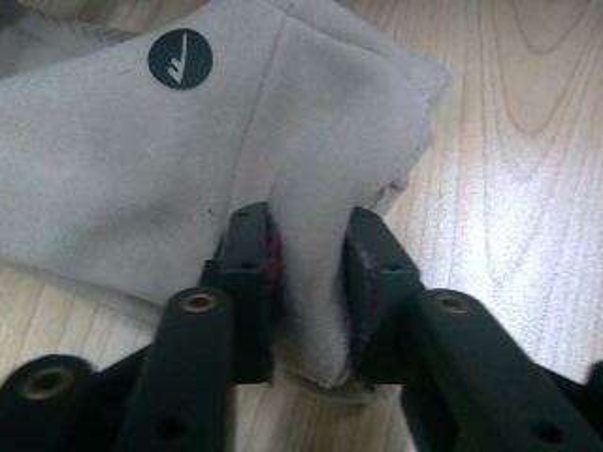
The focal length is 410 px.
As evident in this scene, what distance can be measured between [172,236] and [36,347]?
0.058 m

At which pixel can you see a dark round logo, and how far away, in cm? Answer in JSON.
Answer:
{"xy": [179, 59], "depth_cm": 8.9}

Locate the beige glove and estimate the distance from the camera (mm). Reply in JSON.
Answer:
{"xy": [98, 161], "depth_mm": 89}

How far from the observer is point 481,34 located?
0.135 metres

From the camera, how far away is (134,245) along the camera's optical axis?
95 mm

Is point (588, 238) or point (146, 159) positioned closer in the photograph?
point (146, 159)

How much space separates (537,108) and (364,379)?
0.097m

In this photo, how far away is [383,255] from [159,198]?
52 mm

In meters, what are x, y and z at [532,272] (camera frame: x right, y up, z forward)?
(0.060, -0.012, 0.112)

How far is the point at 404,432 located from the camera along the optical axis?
0.101 metres

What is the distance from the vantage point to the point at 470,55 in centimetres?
13.3

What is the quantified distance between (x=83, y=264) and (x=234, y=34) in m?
0.064

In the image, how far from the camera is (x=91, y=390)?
0.054 m

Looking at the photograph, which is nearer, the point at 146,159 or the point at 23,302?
the point at 146,159

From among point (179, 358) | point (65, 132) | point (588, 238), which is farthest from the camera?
point (588, 238)

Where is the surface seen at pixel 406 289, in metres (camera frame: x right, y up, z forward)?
(0.018, -0.011, 0.075)

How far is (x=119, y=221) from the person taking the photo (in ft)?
0.300

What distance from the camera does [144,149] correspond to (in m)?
0.091

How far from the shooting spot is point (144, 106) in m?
0.090
